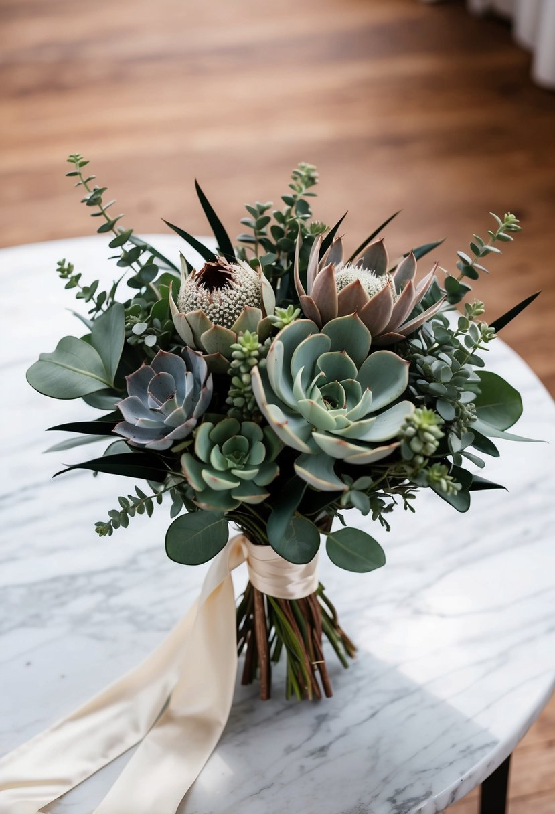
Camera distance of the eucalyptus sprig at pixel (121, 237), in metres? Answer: I'd estimate 0.993 m.
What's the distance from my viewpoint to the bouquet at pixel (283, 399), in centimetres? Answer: I'd say 88.1 cm.
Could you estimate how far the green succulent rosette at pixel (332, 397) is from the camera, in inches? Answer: It's roughly 35.8 in from the lens.
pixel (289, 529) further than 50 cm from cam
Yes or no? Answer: yes
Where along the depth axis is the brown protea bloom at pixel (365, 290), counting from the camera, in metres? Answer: The depth is 0.921 m.
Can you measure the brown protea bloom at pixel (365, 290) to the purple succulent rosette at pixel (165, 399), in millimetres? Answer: Estimated: 157 mm.
